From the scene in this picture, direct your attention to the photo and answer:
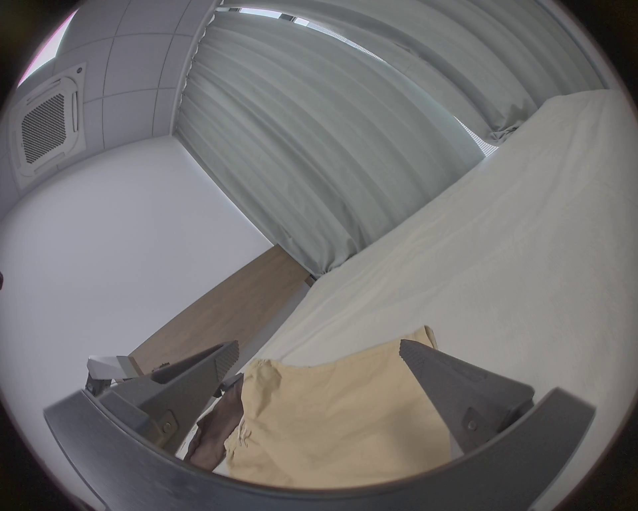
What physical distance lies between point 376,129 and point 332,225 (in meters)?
0.638

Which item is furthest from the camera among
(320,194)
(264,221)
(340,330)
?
(264,221)

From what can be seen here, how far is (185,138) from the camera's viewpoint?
4.605 feet

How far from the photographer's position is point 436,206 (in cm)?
64.9

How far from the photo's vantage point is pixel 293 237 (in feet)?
4.592

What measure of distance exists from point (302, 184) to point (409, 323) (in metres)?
1.059

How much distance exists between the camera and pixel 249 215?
145.0cm

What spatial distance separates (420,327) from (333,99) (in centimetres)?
109.9

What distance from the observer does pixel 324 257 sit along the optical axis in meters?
1.339

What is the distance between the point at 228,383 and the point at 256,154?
1.423 m

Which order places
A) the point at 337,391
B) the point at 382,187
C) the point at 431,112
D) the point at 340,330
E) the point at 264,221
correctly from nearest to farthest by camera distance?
the point at 337,391 < the point at 340,330 < the point at 431,112 < the point at 382,187 < the point at 264,221

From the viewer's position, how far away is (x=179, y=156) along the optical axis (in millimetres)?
1421

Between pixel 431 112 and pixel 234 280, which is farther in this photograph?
pixel 234 280

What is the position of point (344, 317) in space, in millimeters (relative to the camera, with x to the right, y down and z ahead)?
(81, 188, 509)

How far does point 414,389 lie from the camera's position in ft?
0.544

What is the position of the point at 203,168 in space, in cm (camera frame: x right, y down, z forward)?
(-118.4, -90.2, 145.9)

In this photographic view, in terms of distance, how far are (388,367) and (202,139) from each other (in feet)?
6.927

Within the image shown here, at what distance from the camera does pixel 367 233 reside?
108.1cm

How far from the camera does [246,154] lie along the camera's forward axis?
3.919ft

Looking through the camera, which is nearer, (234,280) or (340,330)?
(340,330)

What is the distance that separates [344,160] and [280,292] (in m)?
0.989

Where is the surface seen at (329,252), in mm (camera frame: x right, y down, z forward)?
(83, -23, 1292)

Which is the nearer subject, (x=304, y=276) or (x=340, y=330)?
(x=340, y=330)
